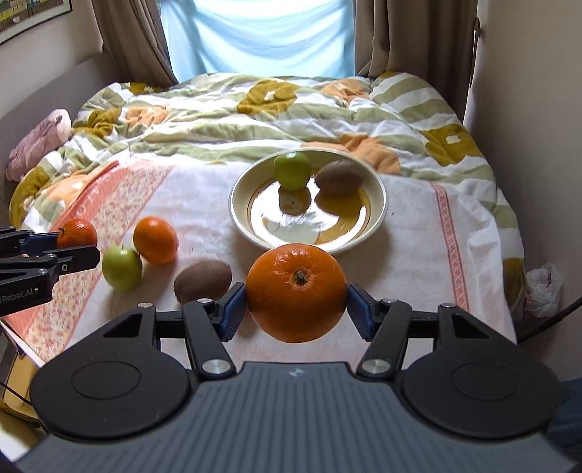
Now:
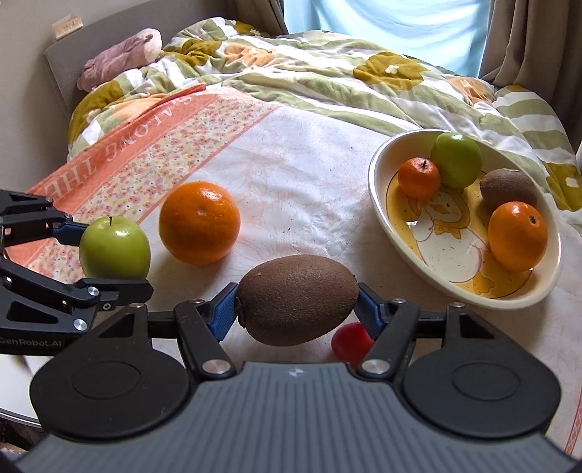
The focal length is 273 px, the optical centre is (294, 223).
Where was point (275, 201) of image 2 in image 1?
[181, 235]
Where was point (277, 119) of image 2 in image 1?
[173, 177]
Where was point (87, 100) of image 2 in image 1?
[19, 190]
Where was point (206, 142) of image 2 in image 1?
[129, 208]
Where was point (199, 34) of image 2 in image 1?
[100, 104]
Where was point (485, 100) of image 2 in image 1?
[361, 95]
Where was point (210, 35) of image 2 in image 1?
[110, 103]
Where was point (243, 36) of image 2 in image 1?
[139, 97]
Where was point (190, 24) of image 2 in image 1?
[91, 95]
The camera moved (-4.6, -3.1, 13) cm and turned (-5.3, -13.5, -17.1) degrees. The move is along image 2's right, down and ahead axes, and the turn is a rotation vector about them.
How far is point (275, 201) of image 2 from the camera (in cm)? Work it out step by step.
Same point in image 1: (181, 235)
Lens distortion: too large to triangulate
Estimated depth ≈ 24.3 cm
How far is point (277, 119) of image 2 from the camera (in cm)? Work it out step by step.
Same point in image 1: (173, 177)
Lens distortion: too large to triangulate
Estimated depth ≈ 33.3 cm
